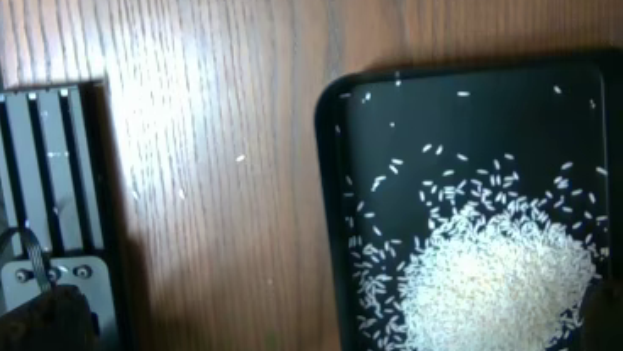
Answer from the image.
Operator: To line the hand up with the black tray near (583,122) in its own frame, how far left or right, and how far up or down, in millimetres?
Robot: 157 millimetres right and 82 millimetres down.
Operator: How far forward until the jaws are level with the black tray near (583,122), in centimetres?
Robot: ~23.6 centimetres.
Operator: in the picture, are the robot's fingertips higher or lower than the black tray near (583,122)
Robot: Lower.
